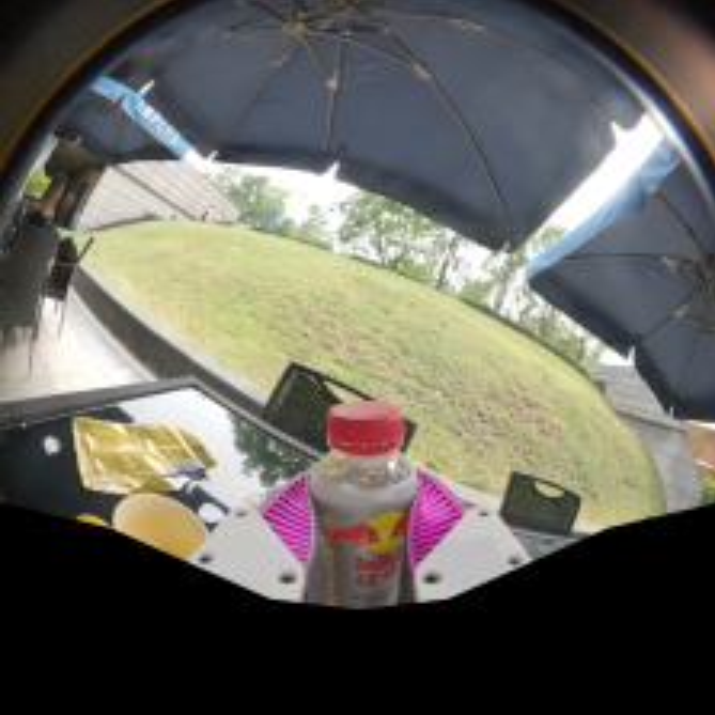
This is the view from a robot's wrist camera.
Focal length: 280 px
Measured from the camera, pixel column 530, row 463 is 3.03 metres away.
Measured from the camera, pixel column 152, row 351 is 2.01 metres away.
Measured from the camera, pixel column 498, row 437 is 3.19 metres away.
